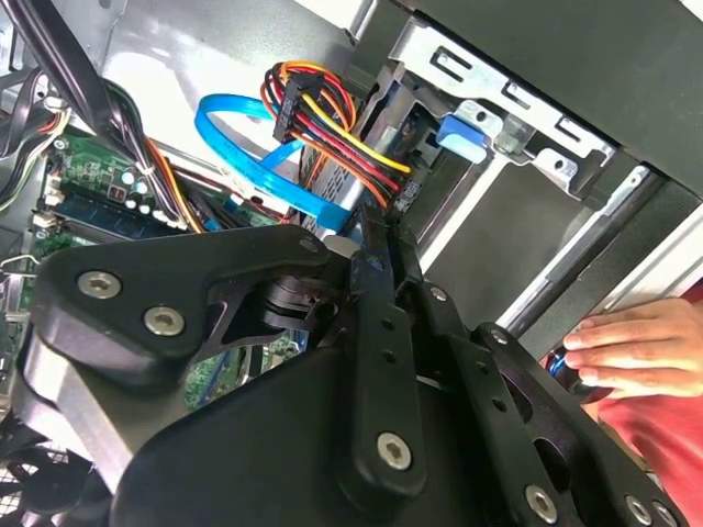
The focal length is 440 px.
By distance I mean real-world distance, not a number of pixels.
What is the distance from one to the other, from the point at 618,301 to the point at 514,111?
0.36m

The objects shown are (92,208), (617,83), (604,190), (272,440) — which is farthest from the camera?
(92,208)

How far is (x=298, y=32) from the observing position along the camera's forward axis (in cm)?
26.4

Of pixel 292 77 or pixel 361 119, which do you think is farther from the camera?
pixel 361 119

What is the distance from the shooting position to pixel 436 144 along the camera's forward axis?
0.15 metres

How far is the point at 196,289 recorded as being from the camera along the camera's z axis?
0.08 m

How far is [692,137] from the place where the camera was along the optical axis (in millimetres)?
136

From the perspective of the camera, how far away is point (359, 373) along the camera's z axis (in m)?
0.07

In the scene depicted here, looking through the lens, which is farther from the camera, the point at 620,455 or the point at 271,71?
the point at 271,71

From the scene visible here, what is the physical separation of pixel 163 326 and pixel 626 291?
0.45 m

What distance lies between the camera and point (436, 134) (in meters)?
0.15

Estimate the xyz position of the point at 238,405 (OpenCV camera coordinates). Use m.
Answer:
(-0.017, 0.022, 0.067)

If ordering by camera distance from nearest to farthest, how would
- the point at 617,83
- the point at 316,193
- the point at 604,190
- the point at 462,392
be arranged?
the point at 462,392
the point at 617,83
the point at 604,190
the point at 316,193

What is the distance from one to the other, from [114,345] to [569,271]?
0.16 metres

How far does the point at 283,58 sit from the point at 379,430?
10.31 inches

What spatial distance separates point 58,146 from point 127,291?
0.840ft

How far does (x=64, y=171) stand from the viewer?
11.05 inches

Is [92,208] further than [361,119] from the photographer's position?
Yes

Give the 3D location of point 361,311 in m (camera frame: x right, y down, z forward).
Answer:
(0.003, 0.010, 0.091)

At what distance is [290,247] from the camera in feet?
0.34

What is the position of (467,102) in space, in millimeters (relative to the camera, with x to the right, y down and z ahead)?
(37, -50, 138)

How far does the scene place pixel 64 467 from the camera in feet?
1.06

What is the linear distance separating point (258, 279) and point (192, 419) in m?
0.04
